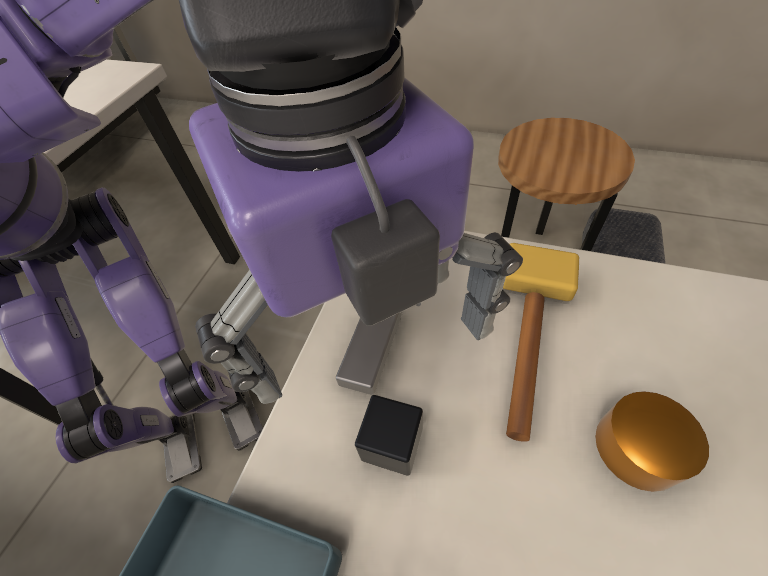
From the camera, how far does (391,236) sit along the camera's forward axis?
0.434ft

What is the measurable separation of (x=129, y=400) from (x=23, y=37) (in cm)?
132.1

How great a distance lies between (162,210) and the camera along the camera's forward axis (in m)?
2.031

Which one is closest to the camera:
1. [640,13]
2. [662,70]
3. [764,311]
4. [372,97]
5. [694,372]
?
[372,97]

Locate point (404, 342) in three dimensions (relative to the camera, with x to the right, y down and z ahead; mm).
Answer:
(28, 75, 563)

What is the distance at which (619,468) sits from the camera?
0.431m

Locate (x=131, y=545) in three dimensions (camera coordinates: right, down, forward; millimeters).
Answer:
(-705, 719, 1148)

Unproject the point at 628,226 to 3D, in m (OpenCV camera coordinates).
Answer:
(0.891, -0.224, 1.498)

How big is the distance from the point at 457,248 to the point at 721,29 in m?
2.155

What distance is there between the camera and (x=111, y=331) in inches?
63.11

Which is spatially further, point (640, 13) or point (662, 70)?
point (662, 70)

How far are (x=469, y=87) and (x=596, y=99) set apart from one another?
599 millimetres

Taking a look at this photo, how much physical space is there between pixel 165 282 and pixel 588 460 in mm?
1737

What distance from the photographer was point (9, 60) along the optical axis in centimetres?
38.1

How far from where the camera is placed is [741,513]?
41.5cm

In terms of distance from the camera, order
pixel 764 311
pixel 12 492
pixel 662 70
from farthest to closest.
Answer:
1. pixel 662 70
2. pixel 12 492
3. pixel 764 311

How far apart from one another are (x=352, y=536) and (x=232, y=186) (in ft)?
1.365

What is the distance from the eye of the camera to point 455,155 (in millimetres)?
141

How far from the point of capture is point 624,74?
182.3 cm

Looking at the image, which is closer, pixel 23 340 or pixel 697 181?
pixel 23 340

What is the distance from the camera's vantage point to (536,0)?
1713 mm

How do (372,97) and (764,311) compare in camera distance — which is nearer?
(372,97)

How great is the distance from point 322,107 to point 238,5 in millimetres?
31
